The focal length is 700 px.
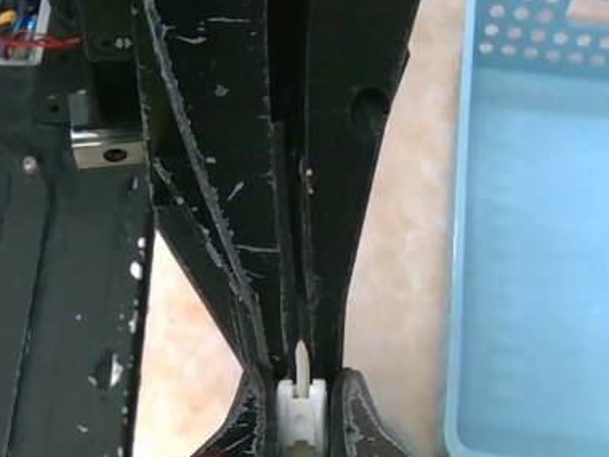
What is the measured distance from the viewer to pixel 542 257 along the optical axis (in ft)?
1.378

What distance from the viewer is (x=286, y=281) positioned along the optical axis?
0.136 metres

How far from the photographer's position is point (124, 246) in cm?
42.5

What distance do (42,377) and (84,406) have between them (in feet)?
0.097

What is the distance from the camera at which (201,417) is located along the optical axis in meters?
0.381

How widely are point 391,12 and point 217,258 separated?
6.6 cm

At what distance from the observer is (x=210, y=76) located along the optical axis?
0.121m

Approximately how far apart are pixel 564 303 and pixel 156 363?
24.3 cm

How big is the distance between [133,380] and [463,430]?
188 millimetres

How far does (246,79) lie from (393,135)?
34.7cm

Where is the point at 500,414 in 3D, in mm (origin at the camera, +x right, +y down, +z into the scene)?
(111, 104, 378)

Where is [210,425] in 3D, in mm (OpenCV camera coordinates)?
(-52, 110, 380)

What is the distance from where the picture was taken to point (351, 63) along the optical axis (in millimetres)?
126

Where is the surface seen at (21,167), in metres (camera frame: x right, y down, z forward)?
(-0.176, -0.037, 0.444)

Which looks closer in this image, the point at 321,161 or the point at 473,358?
the point at 321,161

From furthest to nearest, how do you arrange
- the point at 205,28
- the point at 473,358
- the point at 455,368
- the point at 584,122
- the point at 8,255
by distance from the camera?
the point at 584,122 → the point at 8,255 → the point at 473,358 → the point at 455,368 → the point at 205,28

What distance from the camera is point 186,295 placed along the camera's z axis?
1.355ft

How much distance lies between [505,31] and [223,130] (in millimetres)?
368

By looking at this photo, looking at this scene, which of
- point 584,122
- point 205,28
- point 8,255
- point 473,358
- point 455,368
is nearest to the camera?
point 205,28

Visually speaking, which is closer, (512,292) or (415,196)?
(512,292)

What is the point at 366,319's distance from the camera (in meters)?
0.405

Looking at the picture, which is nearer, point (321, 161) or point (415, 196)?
point (321, 161)

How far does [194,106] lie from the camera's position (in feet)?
0.402
